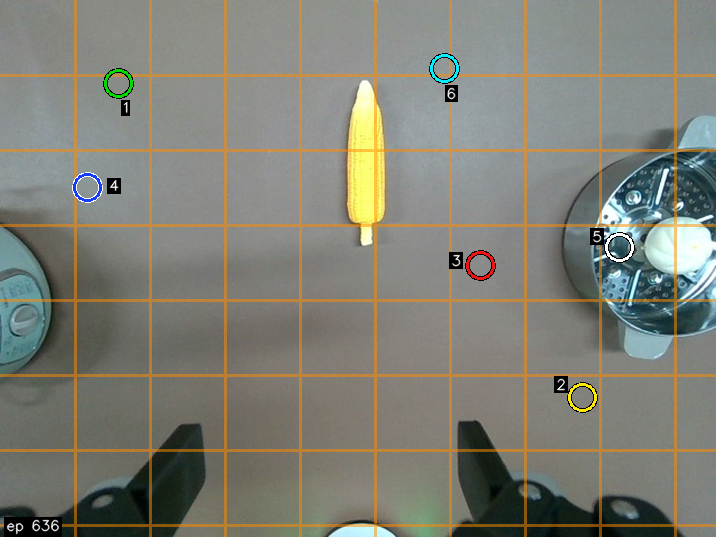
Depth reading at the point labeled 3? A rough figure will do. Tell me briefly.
It's 615 mm away.
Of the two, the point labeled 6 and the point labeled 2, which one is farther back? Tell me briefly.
The point labeled 2, it's more distant.
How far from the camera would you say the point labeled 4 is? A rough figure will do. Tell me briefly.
It's roughly 599 mm from the lens.
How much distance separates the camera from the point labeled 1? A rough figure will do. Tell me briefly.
The depth is 571 mm.
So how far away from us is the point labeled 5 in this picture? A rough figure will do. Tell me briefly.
Roughly 609 mm from the viewpoint.
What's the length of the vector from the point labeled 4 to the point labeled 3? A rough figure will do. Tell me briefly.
Close to 562 mm.
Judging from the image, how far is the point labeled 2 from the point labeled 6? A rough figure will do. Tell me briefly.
Somewhere around 519 mm.
